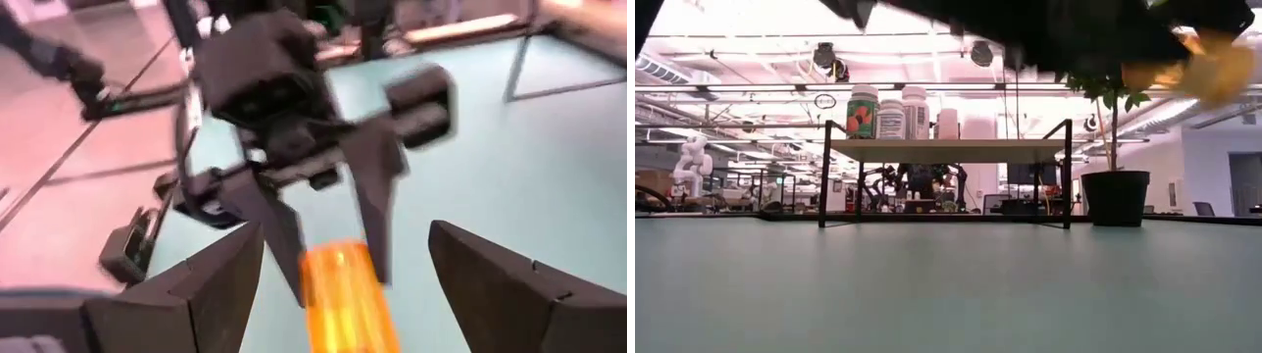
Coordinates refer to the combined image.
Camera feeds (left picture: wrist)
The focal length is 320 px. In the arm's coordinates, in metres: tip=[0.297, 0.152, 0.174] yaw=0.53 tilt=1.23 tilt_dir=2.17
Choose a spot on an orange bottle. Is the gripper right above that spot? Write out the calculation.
Orange bottle: pixel (343, 295)
Spot straight below the gripper: (356, 293)
Gap right in the image: about -0.006 m
Gap up in the image: about 0.000 m
Image right, in the arm's axes = (cos(yaw), sin(yaw)) = (cos(0.53), sin(0.53)) = (0.863, 0.506)
Image up, in the arm's axes = (-sin(yaw), cos(yaw)) = (-0.506, 0.863)
Move = gap right * image right + gap up * image up = -0.006 * (0.863, 0.506) + 0.000 * (-0.506, 0.863) = (-0.005, -0.003) m
New position = tip + move = (0.297, 0.152) + (-0.005, -0.003) = (0.292, 0.149) m
Distance to move = sqrt((-0.005)^2 + (-0.003)^2) = 0.006 m
Lined up (within 0.02 m)? 0.006 < 0.02, so yes
